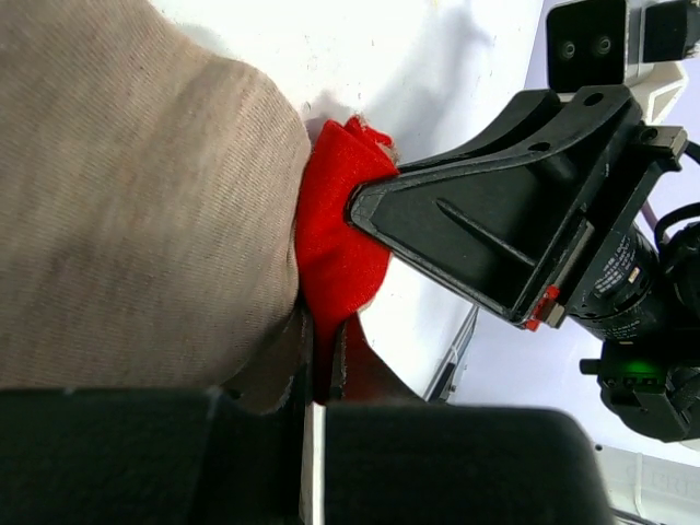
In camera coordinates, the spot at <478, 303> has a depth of 6.6 in.
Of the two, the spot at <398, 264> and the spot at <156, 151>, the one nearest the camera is the spot at <156, 151>.
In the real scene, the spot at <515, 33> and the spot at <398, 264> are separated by 12.1 in, point to point.
